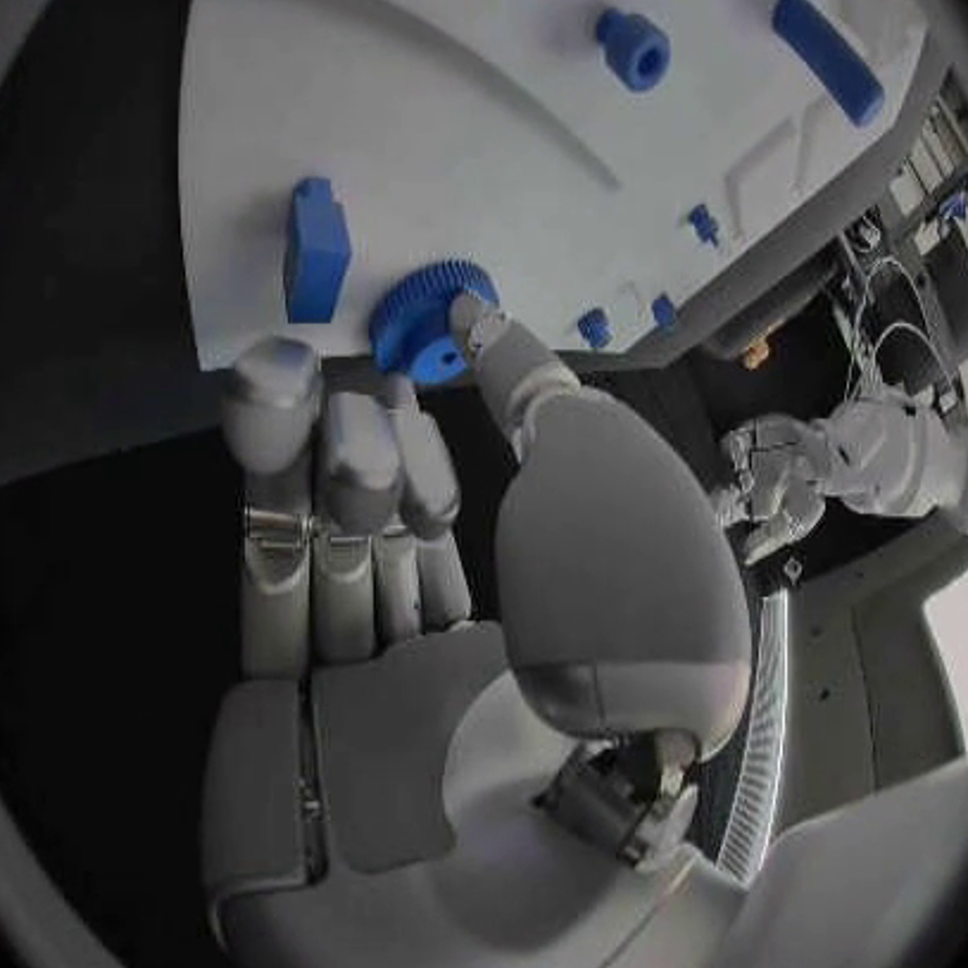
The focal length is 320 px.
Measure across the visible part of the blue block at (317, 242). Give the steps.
Actual span ≈ 3.1 cm
Opposite edges: (317, 179), (317, 322)
Apparent span = 322 - 179 = 143 px
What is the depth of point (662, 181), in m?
0.116
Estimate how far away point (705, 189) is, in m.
0.130
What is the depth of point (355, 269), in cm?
10.3
